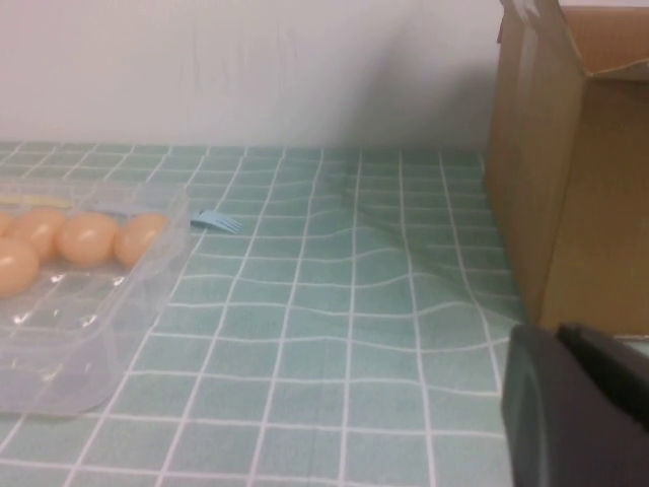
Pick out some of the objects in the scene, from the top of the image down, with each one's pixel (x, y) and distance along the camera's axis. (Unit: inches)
1. cardboard box: [567, 172]; 14.8 in
2. yellow stick: [25, 200]; 21.2 in
3. light blue fork: [202, 218]; 23.0 in
4. orange ball: [38, 228]; 19.6 in
5. orange ball: [135, 237]; 19.3 in
6. orange ball: [85, 239]; 19.4 in
7. clear plastic container: [67, 342]; 13.2 in

